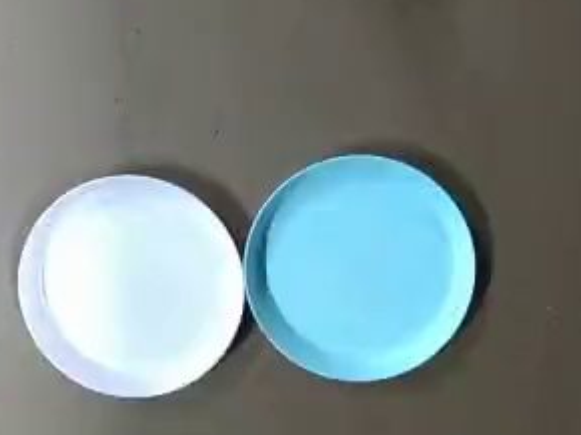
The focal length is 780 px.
- sensor-to-spot at pixel (577,307) distance: 63.9 cm.
- the spot at pixel (211,111) distance to camera: 61.9 cm.
- Distance (the spot at pixel (17,335), the spot at pixel (341,417)): 28.2 cm.
- the spot at pixel (81,241) to the spot at pixel (211,111) straight line: 15.2 cm.
